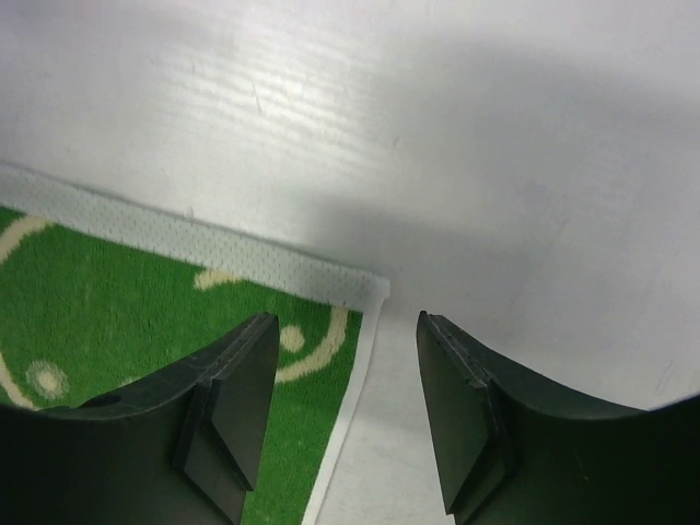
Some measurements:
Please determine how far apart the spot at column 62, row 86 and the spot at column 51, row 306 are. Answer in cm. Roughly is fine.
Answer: 9cm
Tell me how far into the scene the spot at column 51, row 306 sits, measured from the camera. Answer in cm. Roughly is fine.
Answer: 19cm
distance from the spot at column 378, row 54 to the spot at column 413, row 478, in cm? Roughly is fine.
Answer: 18cm
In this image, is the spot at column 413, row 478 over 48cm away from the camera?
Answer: no
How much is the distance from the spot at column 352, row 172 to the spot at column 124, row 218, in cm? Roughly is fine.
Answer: 10cm
